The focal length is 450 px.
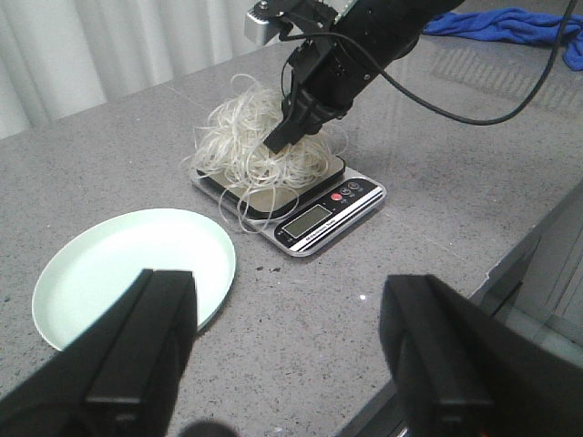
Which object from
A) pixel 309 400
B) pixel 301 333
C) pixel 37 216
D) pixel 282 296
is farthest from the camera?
pixel 37 216

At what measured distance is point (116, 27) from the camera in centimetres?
75.0

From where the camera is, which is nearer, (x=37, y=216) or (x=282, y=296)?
(x=282, y=296)

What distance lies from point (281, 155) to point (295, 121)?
0.176 ft

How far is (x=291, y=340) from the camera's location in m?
0.381

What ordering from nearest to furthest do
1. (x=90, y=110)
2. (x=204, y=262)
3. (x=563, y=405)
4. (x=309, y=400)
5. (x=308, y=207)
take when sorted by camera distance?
(x=563, y=405)
(x=309, y=400)
(x=204, y=262)
(x=308, y=207)
(x=90, y=110)

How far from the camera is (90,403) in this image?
7.1 cm

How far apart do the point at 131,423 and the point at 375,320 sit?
13.51 inches

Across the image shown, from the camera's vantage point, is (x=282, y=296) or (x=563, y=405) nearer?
(x=563, y=405)

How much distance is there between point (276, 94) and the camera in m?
0.476

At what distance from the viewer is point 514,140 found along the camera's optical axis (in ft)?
1.994

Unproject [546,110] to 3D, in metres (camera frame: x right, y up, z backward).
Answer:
(0.376, 0.130, -0.668)

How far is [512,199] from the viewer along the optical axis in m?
0.512

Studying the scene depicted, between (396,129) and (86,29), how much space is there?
0.503 meters

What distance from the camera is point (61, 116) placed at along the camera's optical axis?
0.738 metres

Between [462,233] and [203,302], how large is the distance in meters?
0.274

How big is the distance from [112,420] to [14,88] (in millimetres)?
747

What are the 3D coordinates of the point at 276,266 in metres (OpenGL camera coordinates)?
(-0.016, -0.068, -0.447)

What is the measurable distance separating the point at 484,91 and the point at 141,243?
57.5 centimetres

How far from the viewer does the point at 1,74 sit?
65.4 centimetres

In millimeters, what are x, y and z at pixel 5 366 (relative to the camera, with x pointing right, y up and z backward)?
(-239, -140, -375)

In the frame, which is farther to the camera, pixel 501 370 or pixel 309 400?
pixel 309 400

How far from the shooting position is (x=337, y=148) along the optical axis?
612mm
